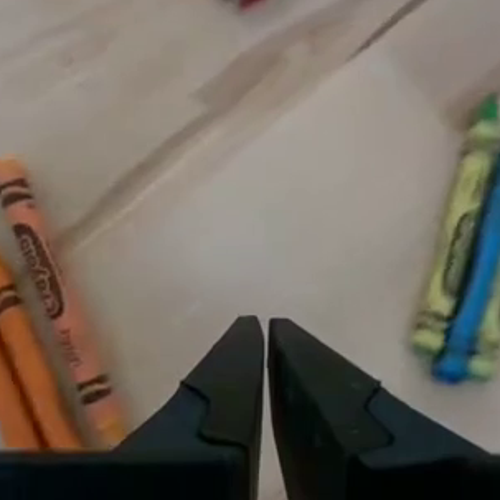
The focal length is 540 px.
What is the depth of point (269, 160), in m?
0.171
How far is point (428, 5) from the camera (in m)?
0.183
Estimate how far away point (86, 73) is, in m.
0.163
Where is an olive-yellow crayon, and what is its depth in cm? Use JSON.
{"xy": [485, 134], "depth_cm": 17.7}
